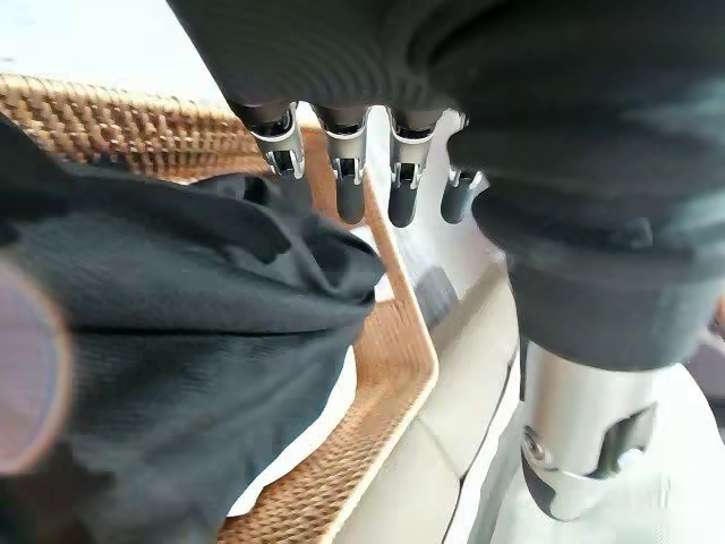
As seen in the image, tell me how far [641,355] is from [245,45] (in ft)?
0.307

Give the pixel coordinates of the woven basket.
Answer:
[397,385]

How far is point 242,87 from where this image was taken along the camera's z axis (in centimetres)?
8.5

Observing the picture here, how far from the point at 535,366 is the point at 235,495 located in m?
0.196

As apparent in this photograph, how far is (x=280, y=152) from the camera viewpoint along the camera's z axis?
0.142 m

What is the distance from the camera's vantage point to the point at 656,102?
0.042 meters

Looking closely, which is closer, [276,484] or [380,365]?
[276,484]

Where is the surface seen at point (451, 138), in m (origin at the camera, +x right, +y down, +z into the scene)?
(0.015, -0.028, 0.066)

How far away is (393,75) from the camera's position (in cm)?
6.7

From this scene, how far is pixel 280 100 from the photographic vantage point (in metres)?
0.087

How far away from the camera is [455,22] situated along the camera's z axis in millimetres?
50

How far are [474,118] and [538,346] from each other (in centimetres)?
4.5

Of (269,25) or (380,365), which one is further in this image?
(380,365)

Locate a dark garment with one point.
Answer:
[170, 341]

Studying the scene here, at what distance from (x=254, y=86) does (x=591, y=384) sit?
9.7cm

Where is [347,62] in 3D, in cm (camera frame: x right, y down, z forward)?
(-0.4, -4.3, 6.7)

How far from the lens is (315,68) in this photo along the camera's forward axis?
7.1cm

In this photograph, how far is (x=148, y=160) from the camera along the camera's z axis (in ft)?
0.804

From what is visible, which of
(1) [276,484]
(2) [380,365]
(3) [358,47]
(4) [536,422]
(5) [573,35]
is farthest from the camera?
(2) [380,365]
